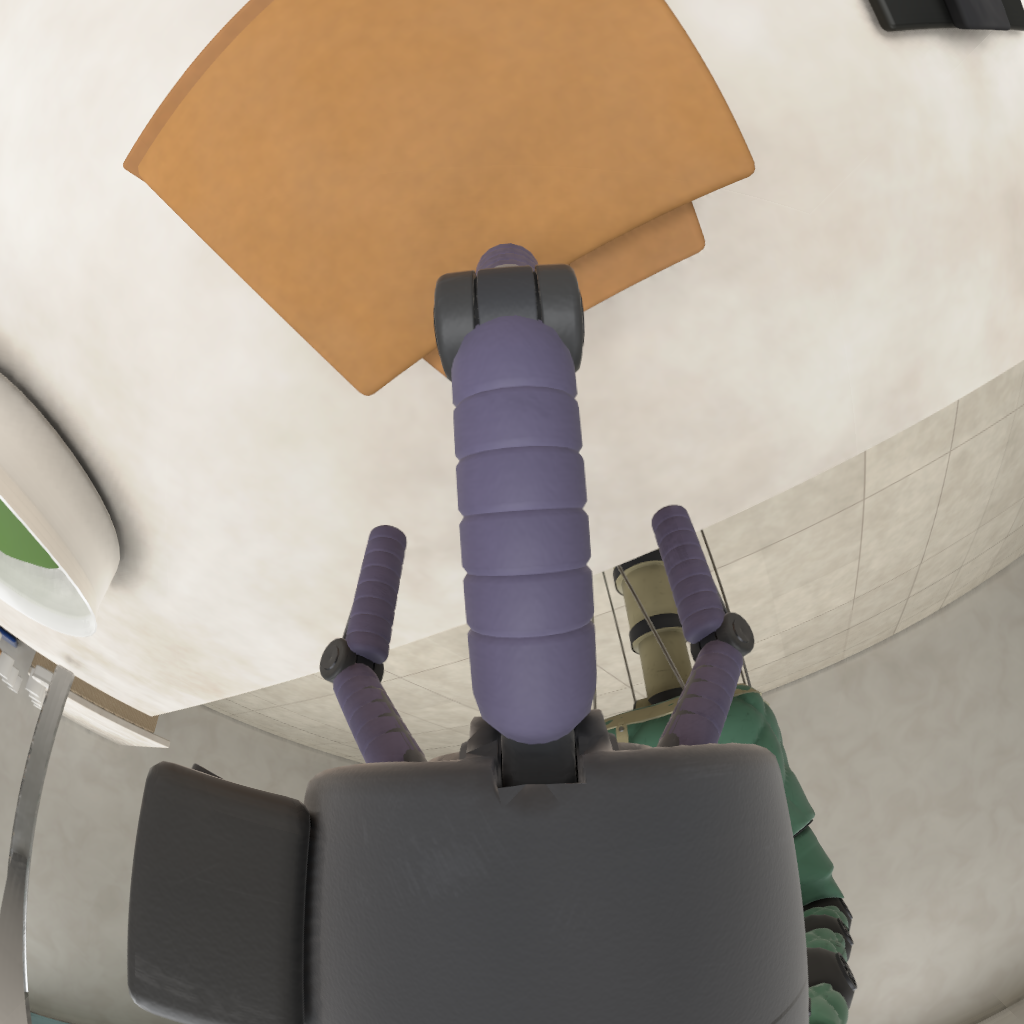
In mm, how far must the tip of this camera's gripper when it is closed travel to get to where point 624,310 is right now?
132

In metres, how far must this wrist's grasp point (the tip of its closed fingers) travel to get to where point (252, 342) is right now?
0.19

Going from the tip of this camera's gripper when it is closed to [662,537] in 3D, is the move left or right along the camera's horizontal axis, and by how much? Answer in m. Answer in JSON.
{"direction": "right", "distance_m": 0.047}

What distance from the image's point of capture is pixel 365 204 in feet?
0.29

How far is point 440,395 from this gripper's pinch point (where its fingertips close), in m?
0.13

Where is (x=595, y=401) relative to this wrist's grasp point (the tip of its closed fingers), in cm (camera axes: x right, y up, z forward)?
(4.6, 5.0, 12.1)

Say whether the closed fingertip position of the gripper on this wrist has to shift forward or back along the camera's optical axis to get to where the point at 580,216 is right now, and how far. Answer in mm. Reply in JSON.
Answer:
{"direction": "back", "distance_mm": 37}

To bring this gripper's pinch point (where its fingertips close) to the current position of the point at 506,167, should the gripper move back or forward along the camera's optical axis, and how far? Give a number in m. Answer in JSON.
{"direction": "back", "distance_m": 0.047}

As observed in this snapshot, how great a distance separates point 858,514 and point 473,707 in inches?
119.15

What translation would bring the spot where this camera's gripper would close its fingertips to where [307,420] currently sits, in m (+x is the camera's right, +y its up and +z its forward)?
(-0.133, 0.042, 0.123)

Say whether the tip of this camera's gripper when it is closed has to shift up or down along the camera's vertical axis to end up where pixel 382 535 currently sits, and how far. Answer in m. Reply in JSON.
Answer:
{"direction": "down", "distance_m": 0.023}

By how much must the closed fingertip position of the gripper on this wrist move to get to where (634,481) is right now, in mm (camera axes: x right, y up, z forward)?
(82, 6, 168)

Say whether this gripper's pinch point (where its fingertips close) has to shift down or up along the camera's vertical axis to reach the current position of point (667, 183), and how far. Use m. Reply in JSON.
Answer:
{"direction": "up", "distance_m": 0.069}

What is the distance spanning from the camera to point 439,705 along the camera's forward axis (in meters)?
3.29

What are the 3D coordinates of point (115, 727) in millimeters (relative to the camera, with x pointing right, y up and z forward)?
(-2563, -1393, 1783)

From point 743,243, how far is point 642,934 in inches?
10.11

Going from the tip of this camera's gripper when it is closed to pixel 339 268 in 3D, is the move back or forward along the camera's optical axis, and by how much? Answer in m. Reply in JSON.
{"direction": "back", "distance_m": 0.030}

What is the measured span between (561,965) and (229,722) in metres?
5.86

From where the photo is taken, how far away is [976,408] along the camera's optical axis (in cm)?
121.3

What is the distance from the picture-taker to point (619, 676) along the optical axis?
292.1cm
